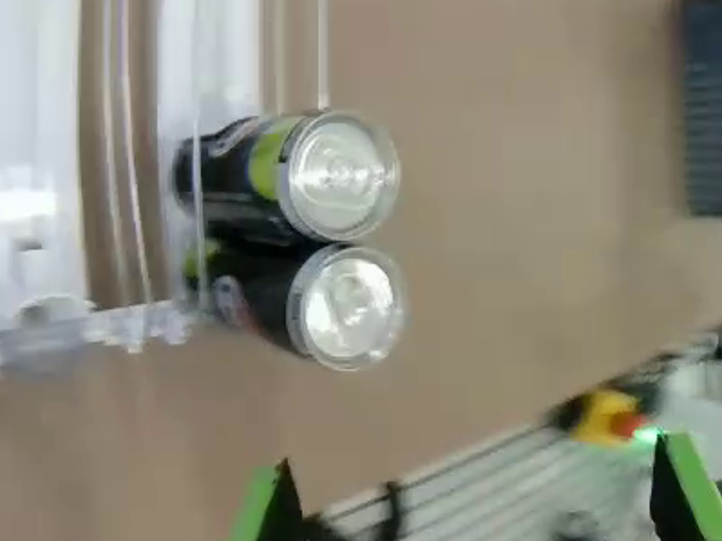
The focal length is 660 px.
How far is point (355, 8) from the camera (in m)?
0.433
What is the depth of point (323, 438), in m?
0.450
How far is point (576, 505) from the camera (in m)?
0.901
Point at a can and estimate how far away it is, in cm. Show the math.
Position in the image: (295, 178)
Endpoints: (296, 116), (304, 239)
Size in pixels = sqrt((304 - 296)**2 + (239 - 116)**2) = 123 px
Physical size ~ 5.1 cm
Distance from the camera = focal length * physical size / size in pixels = 660 * 5.1 / 123 = 27.4 cm
